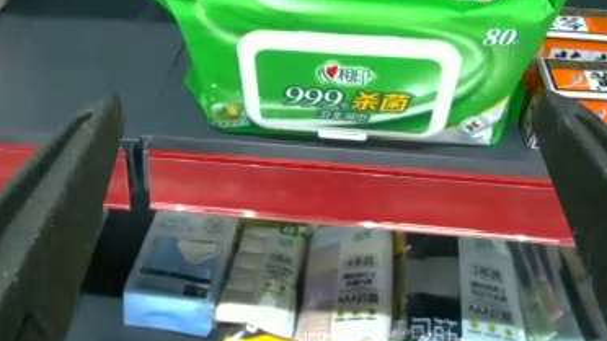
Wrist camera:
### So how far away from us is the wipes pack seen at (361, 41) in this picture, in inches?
11.2 inches

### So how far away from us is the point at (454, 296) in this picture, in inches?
28.7 inches

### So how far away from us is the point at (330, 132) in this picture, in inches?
13.3 inches

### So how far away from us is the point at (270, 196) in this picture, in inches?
14.4 inches

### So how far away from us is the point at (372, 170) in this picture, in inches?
13.7 inches

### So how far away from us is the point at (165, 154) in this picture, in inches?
13.9 inches

